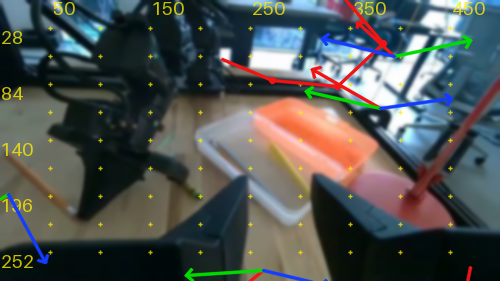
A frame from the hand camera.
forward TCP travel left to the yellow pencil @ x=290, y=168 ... 28 cm
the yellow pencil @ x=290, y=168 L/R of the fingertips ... right
